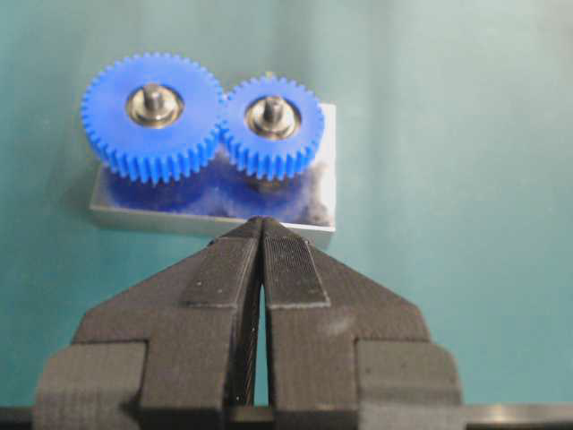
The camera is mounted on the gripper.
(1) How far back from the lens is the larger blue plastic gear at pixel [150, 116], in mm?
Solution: The depth is 319 mm.
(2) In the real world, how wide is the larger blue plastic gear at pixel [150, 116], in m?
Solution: It's about 0.077 m across.
